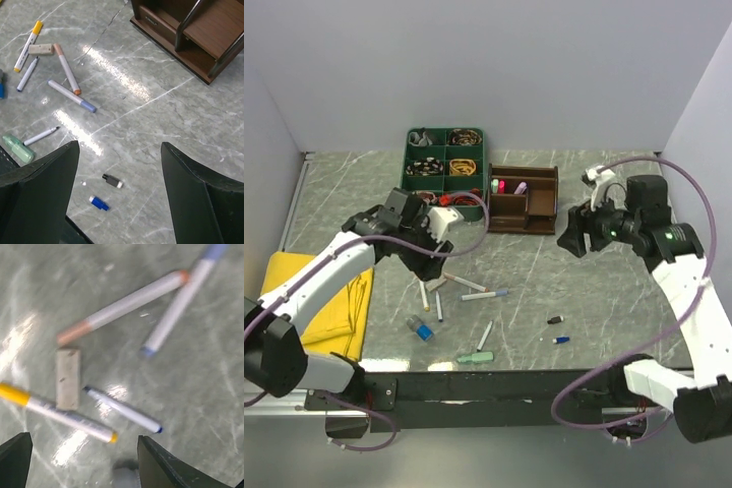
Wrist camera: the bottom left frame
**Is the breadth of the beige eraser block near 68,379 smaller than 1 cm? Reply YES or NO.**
NO

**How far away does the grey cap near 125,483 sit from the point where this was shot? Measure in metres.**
About 0.268 m

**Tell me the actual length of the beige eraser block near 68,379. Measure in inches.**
About 2.2 in

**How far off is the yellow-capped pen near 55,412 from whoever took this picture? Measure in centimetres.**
About 26.2 cm

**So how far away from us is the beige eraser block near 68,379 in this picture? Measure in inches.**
About 9.9 in

